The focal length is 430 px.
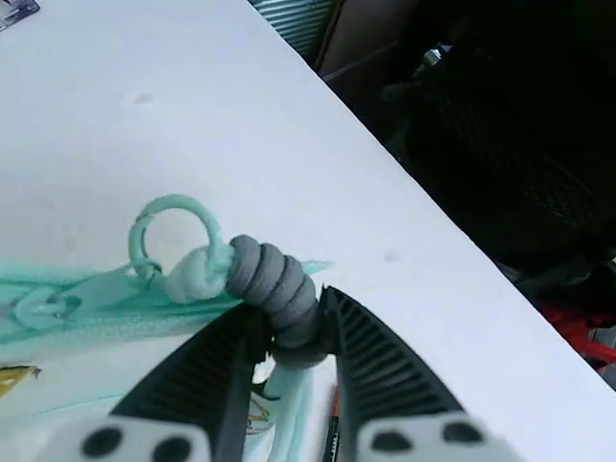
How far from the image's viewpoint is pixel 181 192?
1.203ft

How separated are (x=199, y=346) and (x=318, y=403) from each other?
9.86 inches

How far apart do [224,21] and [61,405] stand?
40.2 centimetres

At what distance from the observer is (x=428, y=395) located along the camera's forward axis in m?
0.092

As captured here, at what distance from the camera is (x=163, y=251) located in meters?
0.339

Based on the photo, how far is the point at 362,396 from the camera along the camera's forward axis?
0.303 feet

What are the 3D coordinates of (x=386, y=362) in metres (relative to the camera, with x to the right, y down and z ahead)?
(0.016, 0.031, 0.102)

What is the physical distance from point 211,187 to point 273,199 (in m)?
0.057

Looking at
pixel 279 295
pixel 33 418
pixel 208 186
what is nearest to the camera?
pixel 279 295

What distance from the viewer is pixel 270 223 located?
0.386m

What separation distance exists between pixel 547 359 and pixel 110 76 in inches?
19.63

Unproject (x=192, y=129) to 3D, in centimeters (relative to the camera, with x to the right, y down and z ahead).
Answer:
(-11.5, -9.4, 40.0)

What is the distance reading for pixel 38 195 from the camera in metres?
0.321

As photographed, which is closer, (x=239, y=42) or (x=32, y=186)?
(x=32, y=186)

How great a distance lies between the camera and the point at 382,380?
9.6cm

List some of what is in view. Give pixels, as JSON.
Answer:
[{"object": "mint ring", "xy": [173, 226]}]

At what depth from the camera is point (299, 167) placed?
16.77 inches

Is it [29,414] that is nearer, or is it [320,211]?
[29,414]
